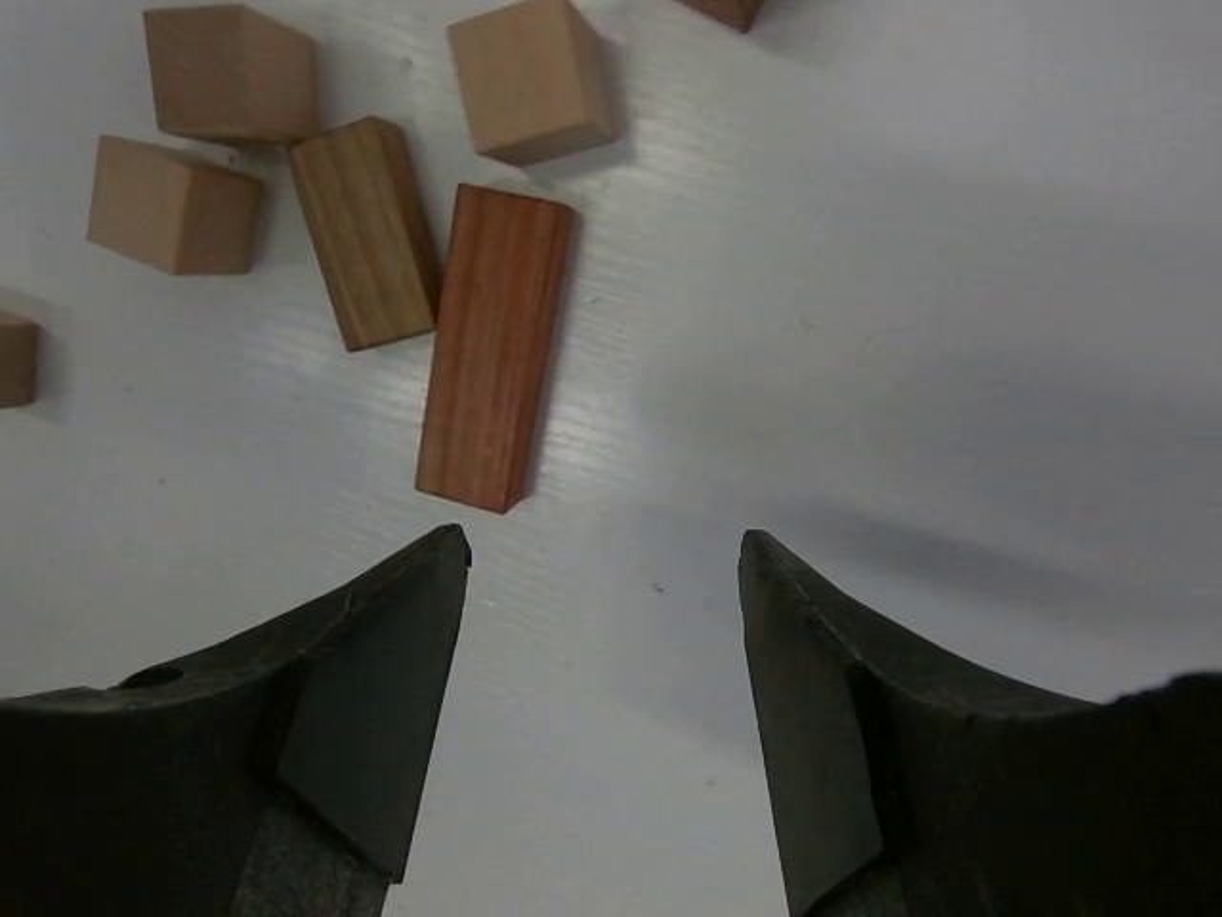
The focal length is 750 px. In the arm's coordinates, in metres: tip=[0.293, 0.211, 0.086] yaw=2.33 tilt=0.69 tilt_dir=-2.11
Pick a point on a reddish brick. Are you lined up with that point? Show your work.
Reddish brick: at (497, 346)
Where the gripper would land if it went straight down: (667, 463)
Error right in the image ≈ -0.045 m
Error up in the image ≈ 0.035 m
Image right, in the arm's axes = (cos(yaw), sin(yaw)) = (cos(2.33), sin(2.33)) = (-0.688, 0.725)
Image up, in the arm's axes = (-sin(yaw), cos(yaw)) = (-0.725, -0.688)
Move = error right * image right + error up * image up = -0.045 * (-0.688, 0.725) + 0.035 * (-0.725, -0.688) = (0.006, -0.057) m
Target = tip + move = (0.293, 0.211) + (0.006, -0.057) = (0.299, 0.154) m
Length of the move = sqrt(0.006^2 + (-0.057)^2) = 0.057 m
Lined up (within 0.02 m)? 0.057 >= 0.02, so no
